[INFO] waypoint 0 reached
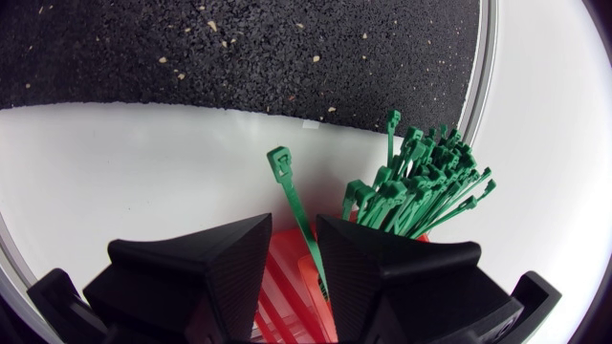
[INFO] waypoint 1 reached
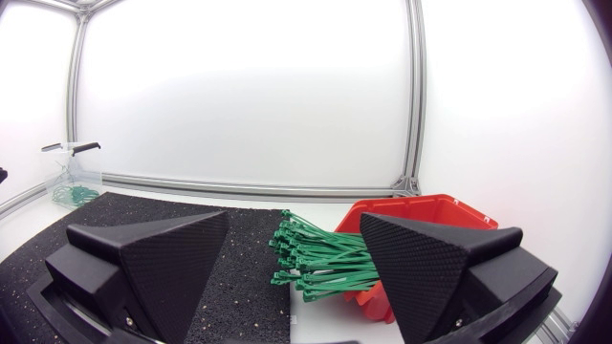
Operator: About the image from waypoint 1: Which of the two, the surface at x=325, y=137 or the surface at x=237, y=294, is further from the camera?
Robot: the surface at x=325, y=137
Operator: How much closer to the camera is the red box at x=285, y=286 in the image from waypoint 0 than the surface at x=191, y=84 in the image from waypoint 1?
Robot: 42.9 centimeters
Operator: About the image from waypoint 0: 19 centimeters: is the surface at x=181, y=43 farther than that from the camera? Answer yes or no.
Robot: no
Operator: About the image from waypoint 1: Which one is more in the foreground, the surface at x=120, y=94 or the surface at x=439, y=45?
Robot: the surface at x=439, y=45
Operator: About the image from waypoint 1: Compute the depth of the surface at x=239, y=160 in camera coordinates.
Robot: 62.7 centimeters
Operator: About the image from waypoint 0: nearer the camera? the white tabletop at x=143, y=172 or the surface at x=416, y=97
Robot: the white tabletop at x=143, y=172
